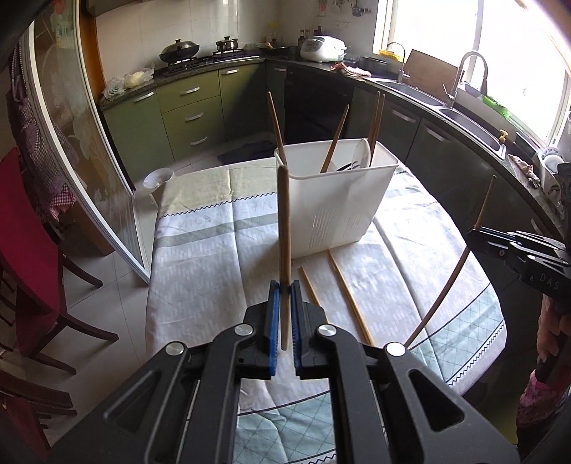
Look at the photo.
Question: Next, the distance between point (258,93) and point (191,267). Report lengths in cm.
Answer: Around 170.8cm.

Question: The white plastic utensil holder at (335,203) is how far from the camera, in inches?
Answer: About 9.8in from the camera.

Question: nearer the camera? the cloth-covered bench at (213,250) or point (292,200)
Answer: Point (292,200) is in front.

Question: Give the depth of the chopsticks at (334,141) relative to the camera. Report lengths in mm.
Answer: 248mm or so.

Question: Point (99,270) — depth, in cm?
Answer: I'd estimate 104.9cm.

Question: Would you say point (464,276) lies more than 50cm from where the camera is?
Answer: No.

